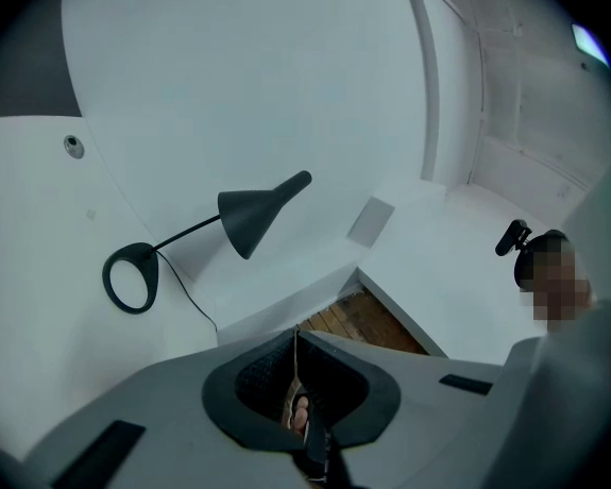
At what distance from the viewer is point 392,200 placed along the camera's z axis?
2.075 feet

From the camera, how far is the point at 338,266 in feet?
2.034

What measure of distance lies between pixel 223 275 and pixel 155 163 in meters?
0.420

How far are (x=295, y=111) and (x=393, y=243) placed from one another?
2.166 ft

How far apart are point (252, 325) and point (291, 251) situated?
331mm

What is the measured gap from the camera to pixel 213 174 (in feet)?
1.214

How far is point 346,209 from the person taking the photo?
0.664 m

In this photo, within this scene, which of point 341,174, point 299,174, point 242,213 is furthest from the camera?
point 341,174

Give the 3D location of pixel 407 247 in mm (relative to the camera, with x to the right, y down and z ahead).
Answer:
(471, 8, 679)

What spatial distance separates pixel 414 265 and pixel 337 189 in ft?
1.452

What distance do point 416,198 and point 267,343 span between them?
2.631ft

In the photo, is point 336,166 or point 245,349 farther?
point 336,166

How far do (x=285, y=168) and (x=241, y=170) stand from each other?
129mm

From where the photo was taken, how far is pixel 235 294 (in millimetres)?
585

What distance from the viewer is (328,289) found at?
0.653m

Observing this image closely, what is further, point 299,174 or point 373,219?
point 373,219

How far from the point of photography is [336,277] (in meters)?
0.633

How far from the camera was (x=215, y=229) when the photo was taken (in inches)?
17.57

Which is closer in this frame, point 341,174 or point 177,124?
point 177,124

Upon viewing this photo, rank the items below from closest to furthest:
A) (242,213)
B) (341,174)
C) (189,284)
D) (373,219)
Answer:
(242,213) < (189,284) < (341,174) < (373,219)

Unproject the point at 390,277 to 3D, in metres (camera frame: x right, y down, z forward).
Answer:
(0.334, 0.128, 0.584)

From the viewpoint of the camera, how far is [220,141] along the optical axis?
0.336m

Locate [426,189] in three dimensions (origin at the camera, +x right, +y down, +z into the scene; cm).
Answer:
(61.2, -28.1, 69.5)
